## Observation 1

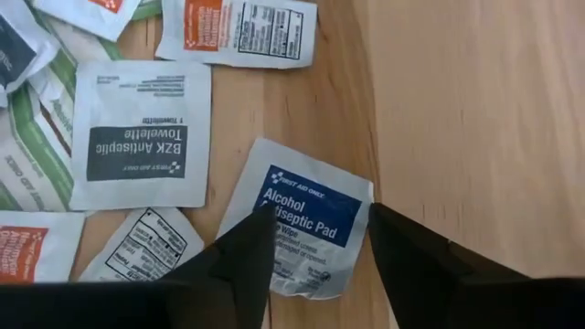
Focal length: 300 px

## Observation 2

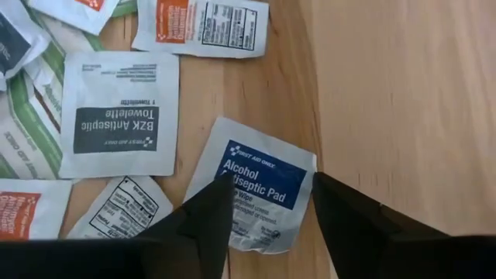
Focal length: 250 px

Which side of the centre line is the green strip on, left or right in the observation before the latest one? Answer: left
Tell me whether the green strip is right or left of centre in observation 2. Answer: left
